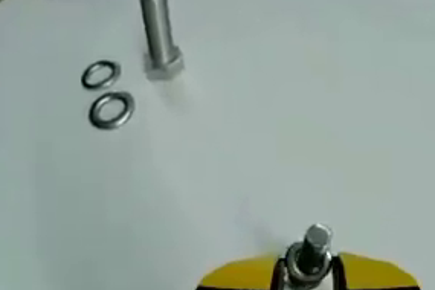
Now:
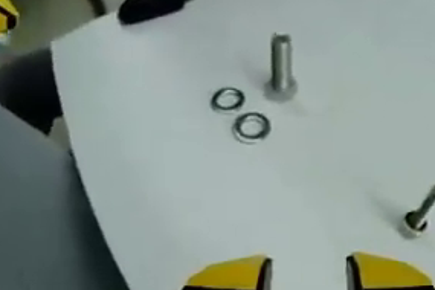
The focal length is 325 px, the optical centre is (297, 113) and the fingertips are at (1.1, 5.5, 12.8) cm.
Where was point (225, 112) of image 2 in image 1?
[92, 90]
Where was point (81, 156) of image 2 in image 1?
out of view
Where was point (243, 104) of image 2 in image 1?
[115, 81]
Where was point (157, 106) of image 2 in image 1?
[36, 80]
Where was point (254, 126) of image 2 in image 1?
[112, 109]
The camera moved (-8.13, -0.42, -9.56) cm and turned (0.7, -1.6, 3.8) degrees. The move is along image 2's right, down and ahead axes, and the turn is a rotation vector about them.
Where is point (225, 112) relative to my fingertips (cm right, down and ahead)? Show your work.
Same point in image 1: (92, 90)
Lens distortion: too large to triangulate
Depth by eye ≈ 32.0 cm
Right of the camera = (x - centre x) · depth / focal length = (225 - 297) · 32.0 / 325 = -7.1 cm
Down from the camera = (y - centre y) · depth / focal length = (112 - 113) · 32.0 / 325 = -0.1 cm
From the fingertips = (right, down, depth) - fingertips = (-7.1, -0.1, 32.0) - (1.1, 5.5, 12.8) = (-8.2, -5.6, 19.2) cm
Would the fingertips close on that exact spot? no
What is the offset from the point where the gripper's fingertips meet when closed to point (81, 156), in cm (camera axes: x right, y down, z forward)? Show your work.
Same point in image 1: out of view, so can't triangulate
Depth by eye ≈ 27.0 cm
Right of the camera ≈ -21.5 cm
Down from the camera ≈ 4.3 cm
From the fingertips = (right, down, depth) - fingertips = (-21.5, 4.3, 27.0) - (1.1, 5.5, 12.8) = (-22.6, -1.2, 14.2) cm
Would the fingertips close on that exact spot? no
